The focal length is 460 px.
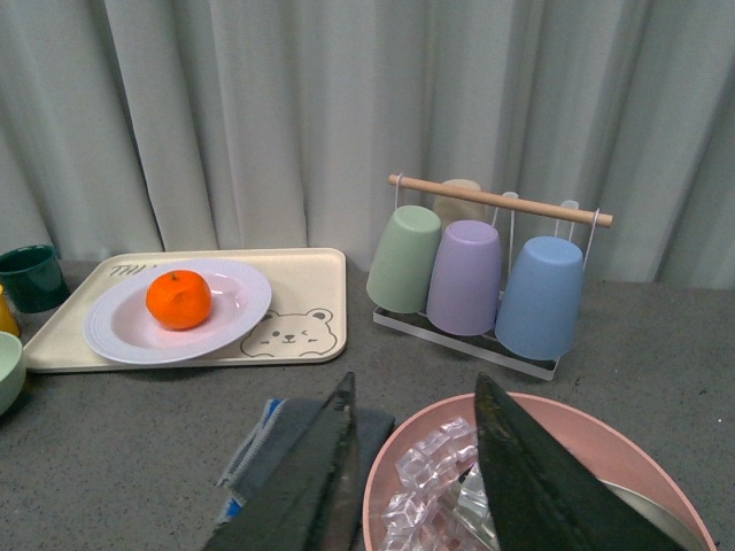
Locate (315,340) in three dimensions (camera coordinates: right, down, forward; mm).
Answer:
(-65, 73, 568)

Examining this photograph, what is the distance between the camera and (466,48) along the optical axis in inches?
22.51

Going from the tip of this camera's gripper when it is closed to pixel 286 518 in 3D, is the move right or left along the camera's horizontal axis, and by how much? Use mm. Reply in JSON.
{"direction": "left", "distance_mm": 19}

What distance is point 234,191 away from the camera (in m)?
0.676

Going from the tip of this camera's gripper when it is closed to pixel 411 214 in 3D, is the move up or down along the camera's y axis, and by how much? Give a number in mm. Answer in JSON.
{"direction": "up", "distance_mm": 97}

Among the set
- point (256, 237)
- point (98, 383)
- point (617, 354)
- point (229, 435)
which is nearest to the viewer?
point (229, 435)

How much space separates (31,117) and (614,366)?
0.837 metres

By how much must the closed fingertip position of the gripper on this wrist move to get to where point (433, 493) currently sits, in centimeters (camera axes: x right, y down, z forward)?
(3.8, 12.5, 21.6)

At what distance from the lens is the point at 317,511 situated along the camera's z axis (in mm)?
64

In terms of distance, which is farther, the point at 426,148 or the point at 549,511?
the point at 426,148

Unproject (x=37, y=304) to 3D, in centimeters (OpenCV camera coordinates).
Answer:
(-45.8, 3.3, 62.8)

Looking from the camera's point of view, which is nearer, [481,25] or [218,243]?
[481,25]

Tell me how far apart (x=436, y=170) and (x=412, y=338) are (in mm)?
255

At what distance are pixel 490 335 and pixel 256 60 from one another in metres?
0.450

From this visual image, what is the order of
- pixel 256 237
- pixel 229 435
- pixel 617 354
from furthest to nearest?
1. pixel 256 237
2. pixel 617 354
3. pixel 229 435

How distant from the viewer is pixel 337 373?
523mm

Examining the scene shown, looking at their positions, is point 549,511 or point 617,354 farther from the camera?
point 617,354

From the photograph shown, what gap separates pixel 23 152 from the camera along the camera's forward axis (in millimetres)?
663

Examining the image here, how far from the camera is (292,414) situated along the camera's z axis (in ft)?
1.439

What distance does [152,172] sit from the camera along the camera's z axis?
64.8 centimetres

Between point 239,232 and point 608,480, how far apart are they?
1.967ft

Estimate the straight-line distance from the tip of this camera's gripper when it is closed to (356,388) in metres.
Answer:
0.413

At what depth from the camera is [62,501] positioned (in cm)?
38.6

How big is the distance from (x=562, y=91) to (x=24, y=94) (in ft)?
2.375

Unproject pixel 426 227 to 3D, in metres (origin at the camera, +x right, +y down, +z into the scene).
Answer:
(0.062, -0.057, 0.488)

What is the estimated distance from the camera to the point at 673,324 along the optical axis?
0.605m

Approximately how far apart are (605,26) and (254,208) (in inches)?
20.43
